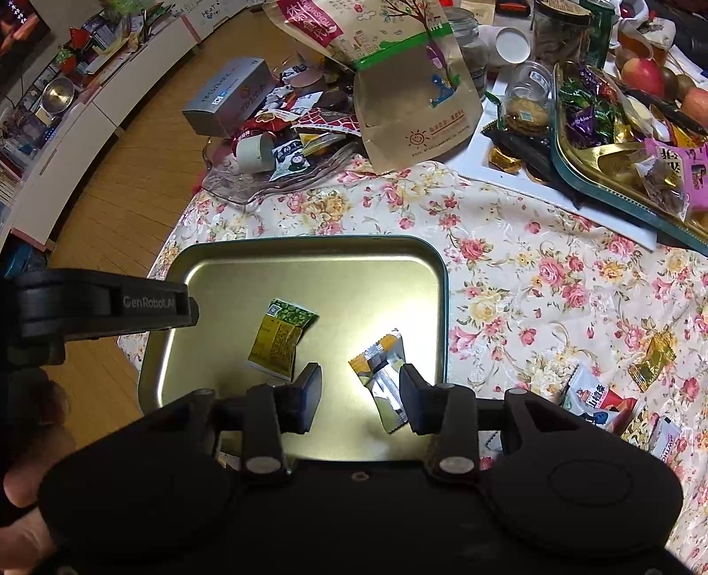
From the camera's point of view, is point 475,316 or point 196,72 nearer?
point 475,316

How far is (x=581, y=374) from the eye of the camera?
227 mm

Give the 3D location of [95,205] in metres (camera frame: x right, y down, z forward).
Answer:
(-1.190, -0.383, 1.079)

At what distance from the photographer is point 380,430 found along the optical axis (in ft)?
0.85

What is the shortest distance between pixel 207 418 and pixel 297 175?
0.32m

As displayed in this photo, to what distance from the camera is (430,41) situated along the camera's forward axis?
0.26 metres

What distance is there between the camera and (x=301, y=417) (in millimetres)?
93

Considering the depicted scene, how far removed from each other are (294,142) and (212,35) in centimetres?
213.3

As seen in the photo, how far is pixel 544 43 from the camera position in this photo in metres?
0.30

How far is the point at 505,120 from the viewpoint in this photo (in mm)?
288

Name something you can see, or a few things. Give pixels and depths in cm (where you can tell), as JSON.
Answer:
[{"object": "yellow-green snack packet", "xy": [283, 336], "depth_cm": 28.8}, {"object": "gold metal tray", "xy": [398, 266], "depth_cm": 30.5}, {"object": "glass dish", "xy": [248, 186]}, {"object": "orange-silver wrapped snack", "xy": [381, 376], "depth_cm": 25.9}, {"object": "brown paper bag", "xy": [407, 97], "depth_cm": 28.4}]

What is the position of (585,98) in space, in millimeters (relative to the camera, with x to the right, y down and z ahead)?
(232, -201, 241)

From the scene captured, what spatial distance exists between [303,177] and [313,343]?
17.2cm

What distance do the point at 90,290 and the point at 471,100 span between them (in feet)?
1.25

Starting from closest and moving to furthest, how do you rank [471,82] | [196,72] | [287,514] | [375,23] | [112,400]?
[287,514] < [375,23] < [471,82] < [112,400] < [196,72]

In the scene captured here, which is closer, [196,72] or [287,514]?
[287,514]

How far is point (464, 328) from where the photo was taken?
0.898ft

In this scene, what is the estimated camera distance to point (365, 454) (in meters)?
0.25
